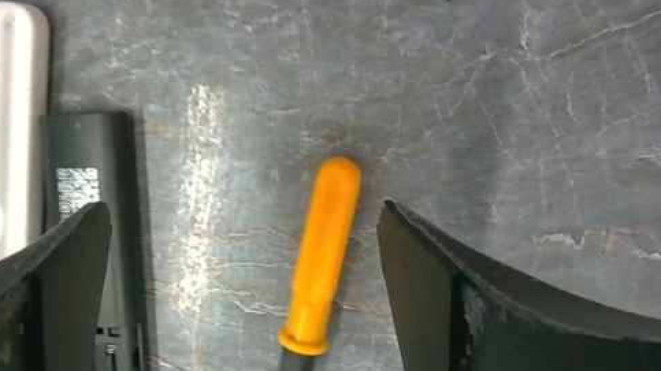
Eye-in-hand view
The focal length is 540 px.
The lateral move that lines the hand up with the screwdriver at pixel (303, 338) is 2.0 cm to the right.
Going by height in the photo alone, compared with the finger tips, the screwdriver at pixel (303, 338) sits lower.
